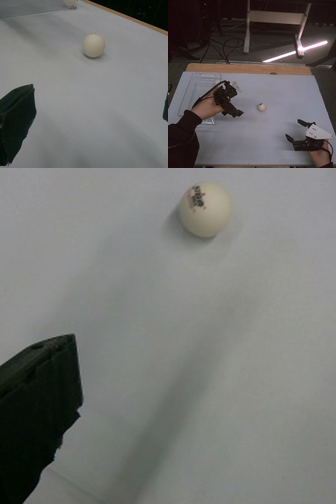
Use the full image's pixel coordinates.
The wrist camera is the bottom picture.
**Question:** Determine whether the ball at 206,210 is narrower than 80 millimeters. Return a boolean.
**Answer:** True

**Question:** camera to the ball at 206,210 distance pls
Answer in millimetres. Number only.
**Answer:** 217

